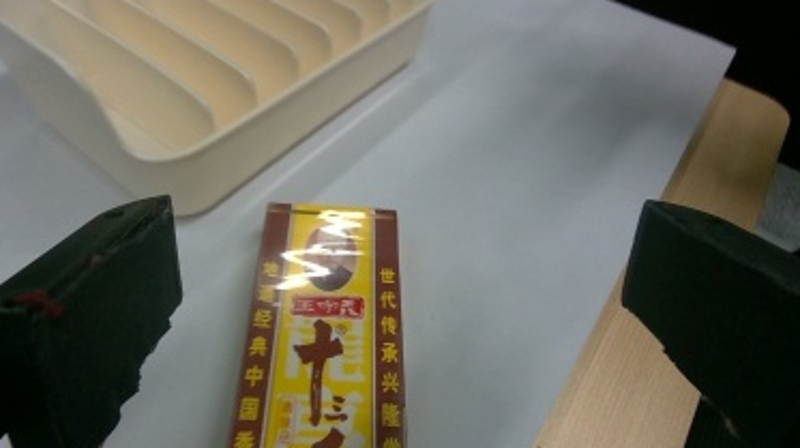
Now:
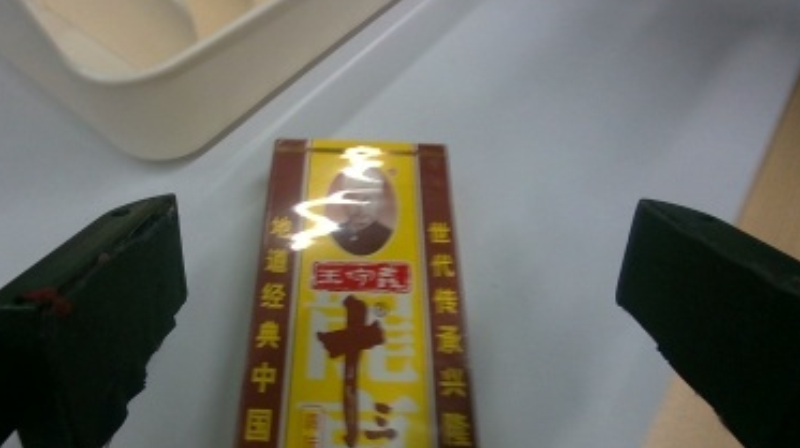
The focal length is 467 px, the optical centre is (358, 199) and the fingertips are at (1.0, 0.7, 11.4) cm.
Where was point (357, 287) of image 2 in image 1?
[324, 313]
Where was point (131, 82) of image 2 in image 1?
[168, 161]
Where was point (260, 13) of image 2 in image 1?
[263, 111]
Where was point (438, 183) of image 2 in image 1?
[389, 238]
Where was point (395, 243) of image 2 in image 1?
[354, 282]
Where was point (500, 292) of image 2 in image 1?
[438, 323]
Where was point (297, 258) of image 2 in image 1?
[281, 292]
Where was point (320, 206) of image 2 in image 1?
[300, 254]
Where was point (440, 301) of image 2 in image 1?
[385, 325]
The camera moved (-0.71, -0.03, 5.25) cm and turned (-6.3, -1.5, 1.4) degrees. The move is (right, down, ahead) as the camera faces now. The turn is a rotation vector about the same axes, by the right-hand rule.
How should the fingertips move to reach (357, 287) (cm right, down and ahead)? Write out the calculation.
Match in image 1: (324, 313)
Lens distortion: small
With the camera's turn undone = (324, 313) rotated by (6.3, 1.5, -1.4) degrees = (339, 260)
Disparity in y = 260 - 287 = -27 px
Pixels from centre = 260 - 199 = 61 px
Depth = (focal length * move down - pixels from centre * move ahead) / disparity = (467 * (-0.03) - 61 * 5.25) / (-27) = (-14.01 - 320.25) / (-27) = -334.26 / (-27) = 12.4 cm
Right of the camera = (x - centre x) * depth / focal length = (357 - 358) * 12.4 / 467 = 0.0 cm
Down from the camera = (y - centre y) * depth / focal length = (287 - 199) * 12.4 / 467 = 2.3 cm
From the fingertips = (right, down, depth) - fingertips = (0.0, 2.3, 12.4) - (1.0, 0.7, 11.4) = (-1.0, 1.6, 1.0) cm
Is that point where the fingertips would close? no
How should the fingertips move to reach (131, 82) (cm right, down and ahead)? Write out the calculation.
Match in image 1: (168, 161)
Lens distortion: small
With the camera's turn undone = (168, 161) rotated by (6.3, 1.5, -1.4) degrees = (178, 114)
Disparity in x = 178 - 131 = 47 px
Pixels from centre = 178 - 358 = -180 px
Depth = (focal length * move right - pixels from centre * move ahead) / disparity = (467 * (-0.71) - (-180) * 5.25) / 47 = (-331.57 - (-945)) / 47 = 613.43 / 47 = 13.1 cm
Right of the camera = (x - centre x) * depth / focal length = (131 - 358) * 13.1 / 467 = -6.4 cm
Down from the camera = (y - centre y) * depth / focal length = (82 - 199) * 13.1 / 467 = -3.3 cm
From the fingertips = (right, down, depth) - fingertips = (-6.4, -3.3, 13.1) - (1.0, 0.7, 11.4) = (-7.4, -4.0, 1.7) cm
Is that point where the fingertips would close? no
